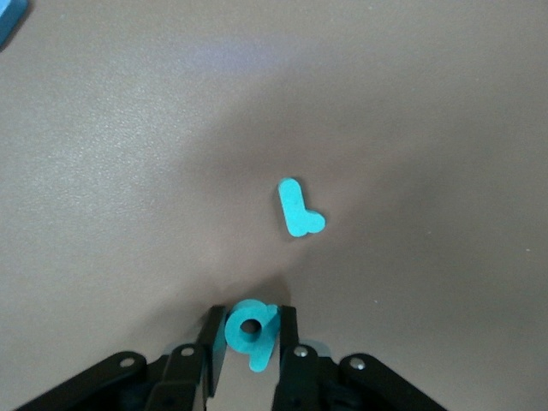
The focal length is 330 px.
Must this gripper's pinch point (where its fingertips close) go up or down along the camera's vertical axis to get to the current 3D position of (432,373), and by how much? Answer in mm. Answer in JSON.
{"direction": "down", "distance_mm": 28}

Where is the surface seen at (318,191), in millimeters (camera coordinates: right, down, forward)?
(19, -7, 150)

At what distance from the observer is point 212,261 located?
15.2 cm

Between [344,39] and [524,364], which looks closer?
[344,39]

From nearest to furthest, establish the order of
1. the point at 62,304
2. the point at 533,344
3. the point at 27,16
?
the point at 27,16 < the point at 62,304 < the point at 533,344

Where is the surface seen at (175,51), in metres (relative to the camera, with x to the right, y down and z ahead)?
(-0.041, -0.064, 0.135)

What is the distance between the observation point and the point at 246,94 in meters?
0.140

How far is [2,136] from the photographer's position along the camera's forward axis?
0.135 meters

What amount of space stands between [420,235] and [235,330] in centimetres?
9.8

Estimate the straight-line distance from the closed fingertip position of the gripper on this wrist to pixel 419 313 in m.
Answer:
0.083

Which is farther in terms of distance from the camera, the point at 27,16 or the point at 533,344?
the point at 533,344

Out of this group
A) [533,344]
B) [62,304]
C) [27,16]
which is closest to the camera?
[27,16]

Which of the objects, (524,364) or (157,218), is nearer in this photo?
(157,218)

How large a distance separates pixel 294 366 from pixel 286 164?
3.19 inches

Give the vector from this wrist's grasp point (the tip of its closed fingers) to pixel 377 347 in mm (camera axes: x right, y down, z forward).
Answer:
(62, 11, 3)

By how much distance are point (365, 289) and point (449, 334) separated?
0.174 ft

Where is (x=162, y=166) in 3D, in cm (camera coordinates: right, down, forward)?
(-4.9, -1.7, 14.3)

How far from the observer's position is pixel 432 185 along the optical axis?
15.4 centimetres

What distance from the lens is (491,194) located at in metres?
0.157

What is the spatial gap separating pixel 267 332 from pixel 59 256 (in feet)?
0.324

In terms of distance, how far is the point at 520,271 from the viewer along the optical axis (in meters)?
0.166

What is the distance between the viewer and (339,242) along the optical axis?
156 millimetres

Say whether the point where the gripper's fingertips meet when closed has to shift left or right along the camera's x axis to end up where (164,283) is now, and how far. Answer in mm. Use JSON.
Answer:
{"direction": "left", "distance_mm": 40}

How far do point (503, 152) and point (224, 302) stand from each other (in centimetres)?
14.9

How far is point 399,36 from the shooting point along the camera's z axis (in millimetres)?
141

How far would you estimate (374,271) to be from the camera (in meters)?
0.160

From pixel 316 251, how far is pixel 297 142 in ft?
0.167
